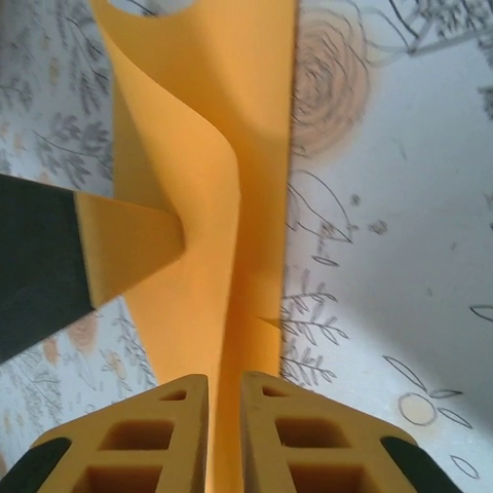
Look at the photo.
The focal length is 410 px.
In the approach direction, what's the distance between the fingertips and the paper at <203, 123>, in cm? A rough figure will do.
7 cm along the approach axis.
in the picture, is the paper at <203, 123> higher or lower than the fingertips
The paper at <203, 123> is higher in the picture.
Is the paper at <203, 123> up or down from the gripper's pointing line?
The gripper should go up.
